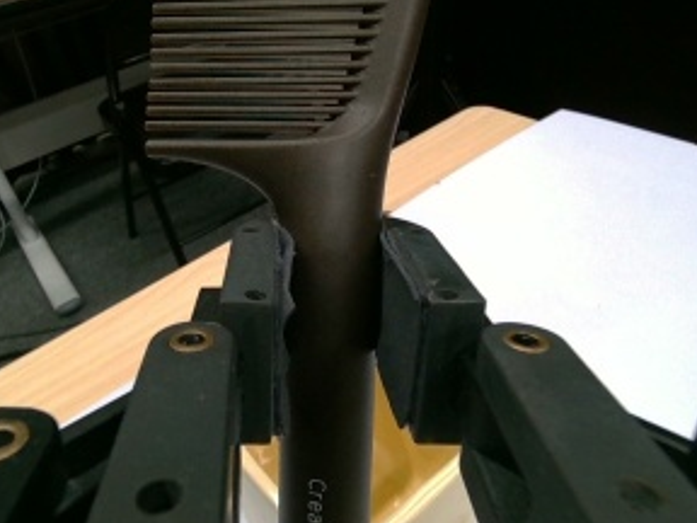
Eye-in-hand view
1. How far is the spot at pixel <90, 71> from where the picture was taken? Report lengths in cm. Leave out the unit.
159.3
2. The spot at pixel <354, 262> or the spot at pixel <131, 122>: which one is nearer the camera?
spot at pixel <354, 262>
3. Estimate the distance that separates the spot at pixel <90, 71> and the spot at pixel <405, 400>. Report lengths in cm. Leave out the unit.
183.2
4. Give me the range from the camera to the spot at pixel <349, 422>. Report lengths in cm. Leave out the unit.
10.4
5. Please give distance of the spot at pixel <354, 262> from the spot at pixel <59, 236>. Report lengths in cm. Leave out the unit.
170.5
